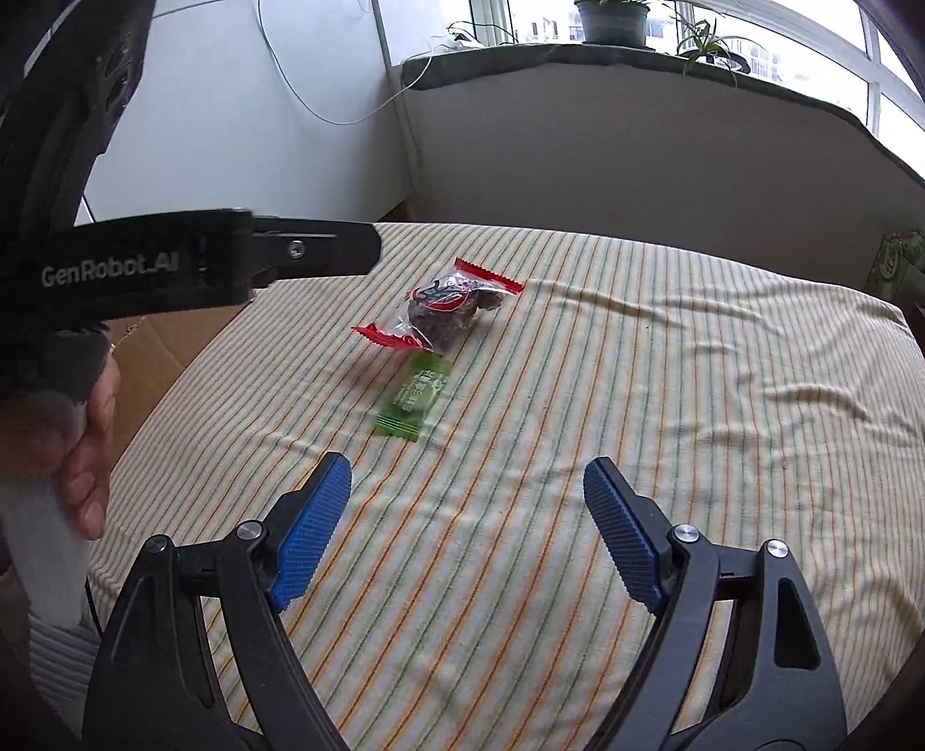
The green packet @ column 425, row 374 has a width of 2.0 cm.
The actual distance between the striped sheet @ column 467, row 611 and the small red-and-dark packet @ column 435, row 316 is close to 13.4 cm.
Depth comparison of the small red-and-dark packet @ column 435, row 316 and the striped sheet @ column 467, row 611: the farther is the small red-and-dark packet.
